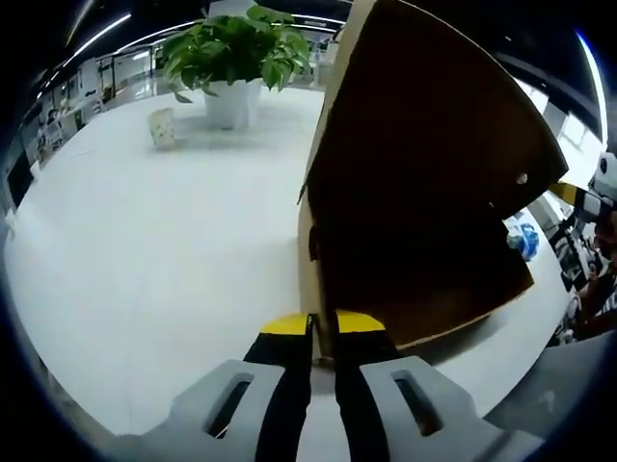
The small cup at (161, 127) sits 305 mm from the camera.
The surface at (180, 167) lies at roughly 304 mm from the camera.
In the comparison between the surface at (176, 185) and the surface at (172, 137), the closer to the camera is the surface at (176, 185).
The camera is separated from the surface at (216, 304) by 174 mm.
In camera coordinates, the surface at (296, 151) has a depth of 390 mm.
